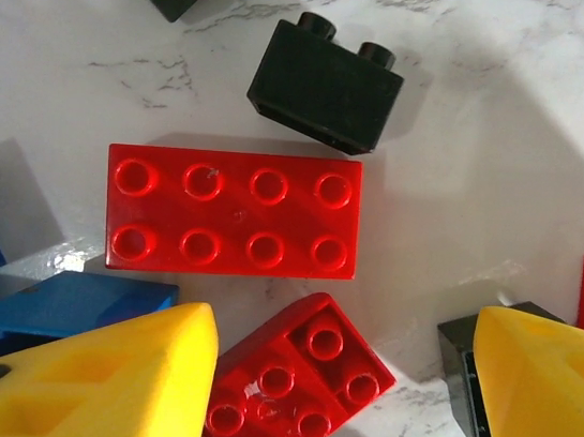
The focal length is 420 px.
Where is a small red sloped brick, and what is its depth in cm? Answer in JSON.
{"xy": [295, 376], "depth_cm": 11.1}
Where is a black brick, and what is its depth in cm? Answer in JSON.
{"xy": [327, 84], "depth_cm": 9.4}
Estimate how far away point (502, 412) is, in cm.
8.1
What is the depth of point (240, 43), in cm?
12.2
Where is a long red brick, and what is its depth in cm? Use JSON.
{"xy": [234, 211], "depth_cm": 10.4}
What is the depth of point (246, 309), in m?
0.128
